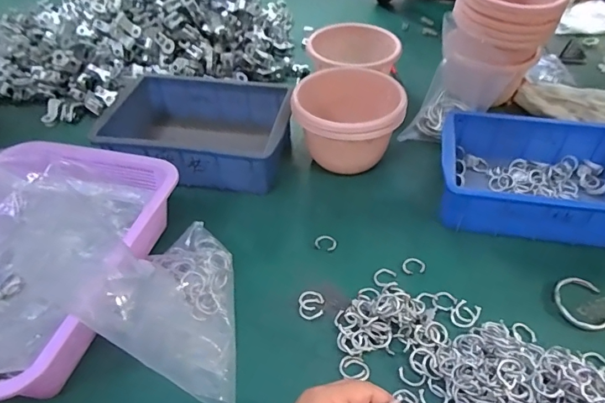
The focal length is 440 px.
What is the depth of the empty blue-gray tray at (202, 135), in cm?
63.4
